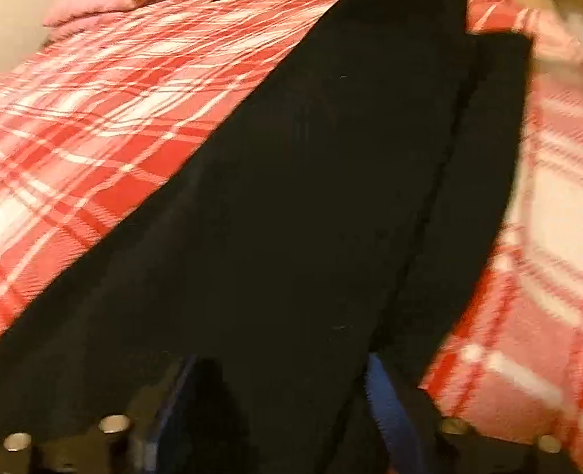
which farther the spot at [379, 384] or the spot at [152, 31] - the spot at [152, 31]
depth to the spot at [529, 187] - 5.5 in
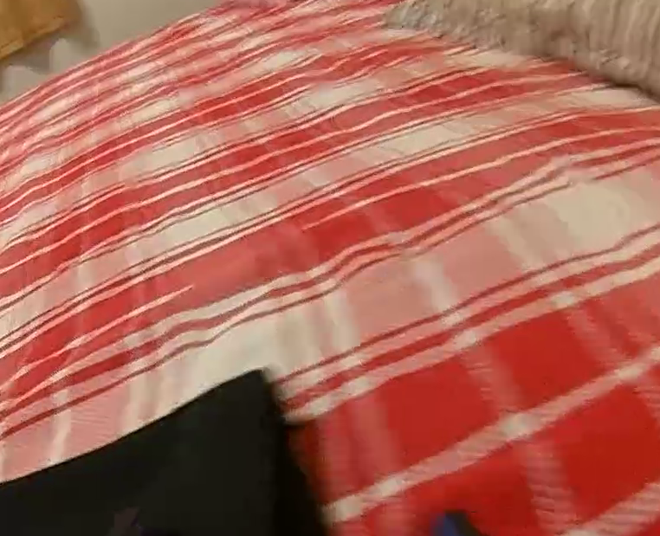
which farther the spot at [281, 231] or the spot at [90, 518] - the spot at [281, 231]
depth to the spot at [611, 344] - 5.9 in
